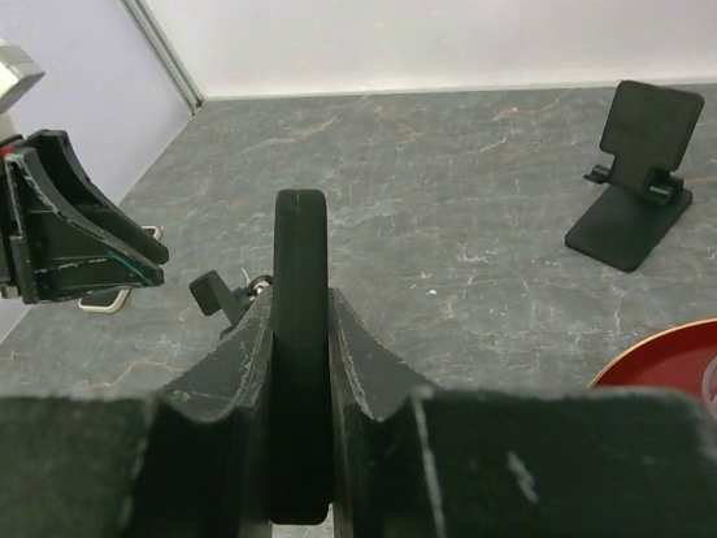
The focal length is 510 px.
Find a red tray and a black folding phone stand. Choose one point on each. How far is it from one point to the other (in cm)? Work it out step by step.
Red tray: at (670, 359), depth ≈ 40.2 cm
Black folding phone stand: at (651, 122), depth ≈ 43.3 cm
Offset across the image ≈ 19.6 cm
Depth offset = 43.3 - 40.2 = 3.1 cm
Total distance = sqrt(offset across the image^2 + depth offset^2) = sqrt(19.6^2 + 3.1^2) = 19.8 cm
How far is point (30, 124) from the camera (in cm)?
83.3
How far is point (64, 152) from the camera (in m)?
0.354
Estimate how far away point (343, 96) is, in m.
0.859
